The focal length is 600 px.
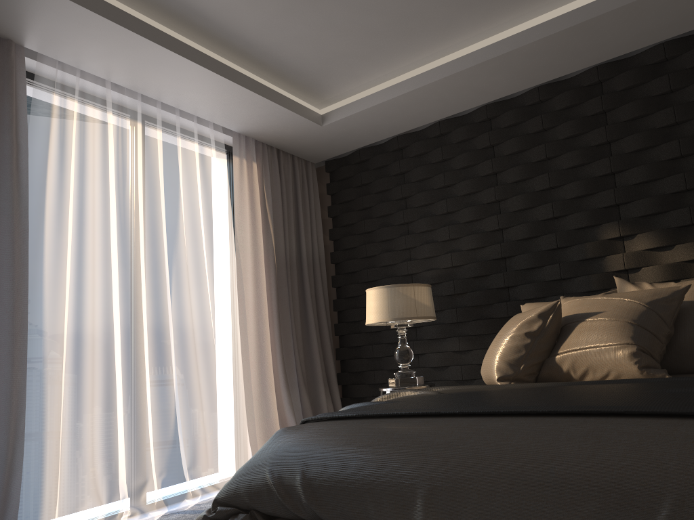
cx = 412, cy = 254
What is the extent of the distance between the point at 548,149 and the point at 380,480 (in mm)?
2709

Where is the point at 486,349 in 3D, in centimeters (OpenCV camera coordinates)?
(51, 65, 410)

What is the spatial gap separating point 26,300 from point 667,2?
11.6 feet

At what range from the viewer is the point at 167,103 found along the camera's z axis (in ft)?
12.5

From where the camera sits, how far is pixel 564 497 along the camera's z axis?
1.41 metres

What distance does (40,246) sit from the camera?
3014 mm

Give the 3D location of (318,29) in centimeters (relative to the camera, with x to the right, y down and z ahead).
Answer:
(-54, -129, 343)

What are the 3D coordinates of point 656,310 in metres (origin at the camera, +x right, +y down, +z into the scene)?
(1.05, 0.24, 2.57)

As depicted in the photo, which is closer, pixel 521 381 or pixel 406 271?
pixel 521 381

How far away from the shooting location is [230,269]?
13.7 feet

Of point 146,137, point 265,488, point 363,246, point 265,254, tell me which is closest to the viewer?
point 265,488

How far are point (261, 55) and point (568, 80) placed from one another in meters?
1.96

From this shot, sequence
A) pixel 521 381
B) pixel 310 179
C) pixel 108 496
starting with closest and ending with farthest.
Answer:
pixel 521 381 → pixel 108 496 → pixel 310 179

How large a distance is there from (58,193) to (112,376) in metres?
1.01

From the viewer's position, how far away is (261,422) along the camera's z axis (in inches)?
163

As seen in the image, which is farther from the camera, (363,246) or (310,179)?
(310,179)

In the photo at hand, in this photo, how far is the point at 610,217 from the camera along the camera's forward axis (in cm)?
363

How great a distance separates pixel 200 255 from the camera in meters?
3.92

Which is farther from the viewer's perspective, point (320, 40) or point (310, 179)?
point (310, 179)

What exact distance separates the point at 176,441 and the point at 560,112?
3128 millimetres

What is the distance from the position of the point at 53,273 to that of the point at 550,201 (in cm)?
289

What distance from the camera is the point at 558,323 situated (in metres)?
2.71

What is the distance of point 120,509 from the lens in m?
3.14
